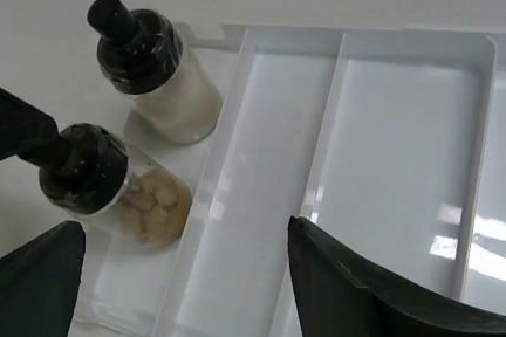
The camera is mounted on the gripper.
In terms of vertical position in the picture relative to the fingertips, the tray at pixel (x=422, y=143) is further up.
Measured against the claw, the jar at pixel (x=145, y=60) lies left.
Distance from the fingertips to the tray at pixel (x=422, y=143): 25.0 centimetres.
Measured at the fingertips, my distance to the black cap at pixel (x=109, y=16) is 18.4 centimetres.
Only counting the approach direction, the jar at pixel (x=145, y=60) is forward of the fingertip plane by 17.1 centimetres.
